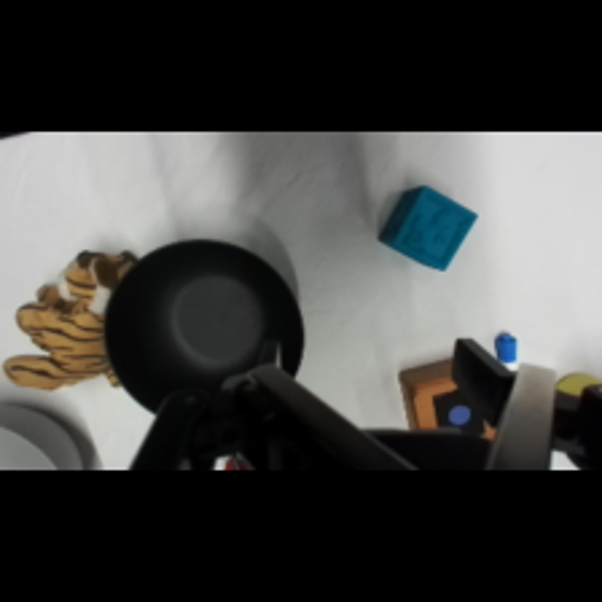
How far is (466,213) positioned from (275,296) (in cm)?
18.3

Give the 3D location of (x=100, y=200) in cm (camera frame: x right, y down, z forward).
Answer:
(-19.4, -10.1, 31.3)

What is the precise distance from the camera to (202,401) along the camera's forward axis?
10.0 cm

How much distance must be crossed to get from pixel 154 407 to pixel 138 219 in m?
0.18

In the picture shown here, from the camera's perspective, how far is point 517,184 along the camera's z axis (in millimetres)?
322

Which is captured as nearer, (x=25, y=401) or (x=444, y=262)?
(x=444, y=262)

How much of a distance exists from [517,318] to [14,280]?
0.53 metres

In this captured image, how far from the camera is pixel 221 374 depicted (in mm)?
349

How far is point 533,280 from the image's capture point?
13.54 inches

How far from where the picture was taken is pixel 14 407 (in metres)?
0.33

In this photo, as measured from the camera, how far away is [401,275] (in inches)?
13.32

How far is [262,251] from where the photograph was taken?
32.8 cm

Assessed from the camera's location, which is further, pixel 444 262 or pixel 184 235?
pixel 184 235

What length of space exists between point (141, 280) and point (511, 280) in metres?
0.37

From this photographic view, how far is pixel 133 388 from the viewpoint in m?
0.29

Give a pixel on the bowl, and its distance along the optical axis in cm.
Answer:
(205,321), 34.0 cm

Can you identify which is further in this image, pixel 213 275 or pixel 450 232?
pixel 213 275

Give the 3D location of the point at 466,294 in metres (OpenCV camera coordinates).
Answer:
(0.174, -0.012, 0.345)
